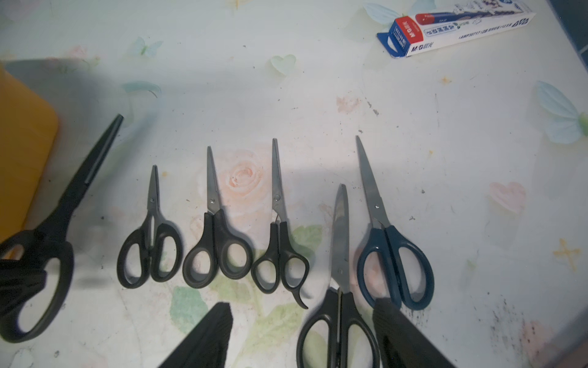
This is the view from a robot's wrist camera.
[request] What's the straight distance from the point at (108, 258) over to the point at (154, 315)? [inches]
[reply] ~2.9 inches
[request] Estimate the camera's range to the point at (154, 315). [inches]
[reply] That's 7.3 inches.
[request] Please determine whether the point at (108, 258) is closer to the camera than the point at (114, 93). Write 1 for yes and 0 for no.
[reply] 1
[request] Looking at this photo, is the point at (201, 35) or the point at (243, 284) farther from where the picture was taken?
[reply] That's the point at (201, 35).
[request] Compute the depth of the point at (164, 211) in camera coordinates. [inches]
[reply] 8.5 inches, roughly.
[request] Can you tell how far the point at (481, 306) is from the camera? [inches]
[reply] Approximately 7.3 inches.
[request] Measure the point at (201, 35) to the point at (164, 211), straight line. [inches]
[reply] It comes to 9.6 inches.
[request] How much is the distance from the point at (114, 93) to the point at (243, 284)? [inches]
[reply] Just about 11.1 inches.
